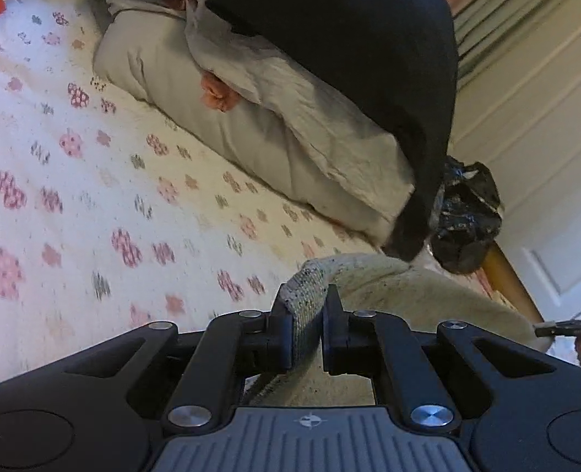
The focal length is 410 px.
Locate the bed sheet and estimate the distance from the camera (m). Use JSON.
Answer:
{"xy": [39, 175], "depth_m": 0.285}

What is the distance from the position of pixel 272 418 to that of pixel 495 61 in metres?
1.637

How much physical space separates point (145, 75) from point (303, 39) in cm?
19.5

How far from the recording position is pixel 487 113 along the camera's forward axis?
1320mm

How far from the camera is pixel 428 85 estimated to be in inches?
21.59

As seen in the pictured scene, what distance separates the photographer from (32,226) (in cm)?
25.6

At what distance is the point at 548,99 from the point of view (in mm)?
1152

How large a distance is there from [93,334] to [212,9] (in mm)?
347

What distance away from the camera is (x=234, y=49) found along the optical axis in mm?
452

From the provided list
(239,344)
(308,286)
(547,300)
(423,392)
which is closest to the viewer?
(423,392)

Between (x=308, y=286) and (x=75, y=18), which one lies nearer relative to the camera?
(x=308, y=286)

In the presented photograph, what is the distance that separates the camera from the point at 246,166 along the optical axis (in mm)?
537

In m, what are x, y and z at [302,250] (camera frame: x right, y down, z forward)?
(0.016, 0.019, 0.535)

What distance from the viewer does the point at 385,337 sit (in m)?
0.091

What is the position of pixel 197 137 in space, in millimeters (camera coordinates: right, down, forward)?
(-121, -125, 508)

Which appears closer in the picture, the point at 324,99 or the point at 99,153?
the point at 99,153

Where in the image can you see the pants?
(403,291)

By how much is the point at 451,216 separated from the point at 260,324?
964 millimetres

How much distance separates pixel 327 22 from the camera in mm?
443
